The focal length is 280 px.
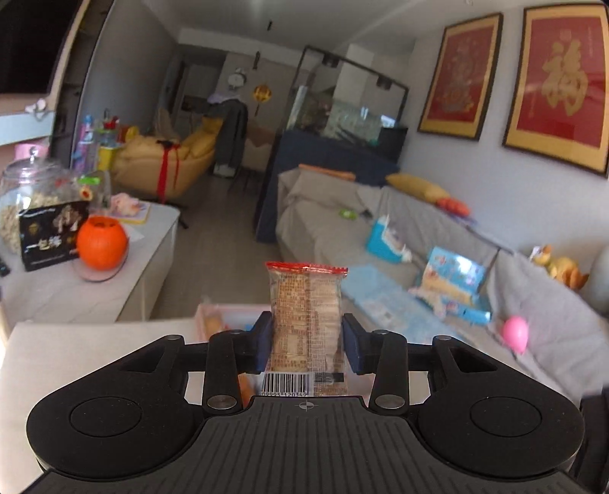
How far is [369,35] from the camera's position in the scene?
2.54 m

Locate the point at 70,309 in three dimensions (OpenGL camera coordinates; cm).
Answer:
(-52.1, -12.9, -46.2)

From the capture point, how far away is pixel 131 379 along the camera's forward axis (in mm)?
62

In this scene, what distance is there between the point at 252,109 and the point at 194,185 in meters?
2.69

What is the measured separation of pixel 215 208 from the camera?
2.66 meters

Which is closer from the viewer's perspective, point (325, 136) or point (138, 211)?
point (138, 211)

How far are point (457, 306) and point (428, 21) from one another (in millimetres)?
2466

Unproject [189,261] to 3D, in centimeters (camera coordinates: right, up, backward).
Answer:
(-70.2, -6.2, -162.8)

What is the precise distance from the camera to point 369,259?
1193mm

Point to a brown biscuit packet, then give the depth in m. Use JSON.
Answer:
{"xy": [306, 323], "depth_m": 0.137}

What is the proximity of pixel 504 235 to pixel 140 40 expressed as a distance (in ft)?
14.84

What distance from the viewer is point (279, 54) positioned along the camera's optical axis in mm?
4447

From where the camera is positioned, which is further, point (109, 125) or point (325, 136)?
point (109, 125)

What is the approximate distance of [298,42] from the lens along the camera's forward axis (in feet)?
12.95

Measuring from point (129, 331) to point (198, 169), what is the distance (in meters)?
1.74

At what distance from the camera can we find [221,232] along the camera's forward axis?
217.1cm

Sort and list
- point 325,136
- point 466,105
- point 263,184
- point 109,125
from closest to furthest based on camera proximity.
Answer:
point 466,105 < point 325,136 < point 263,184 < point 109,125

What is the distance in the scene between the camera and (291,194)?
180.6cm
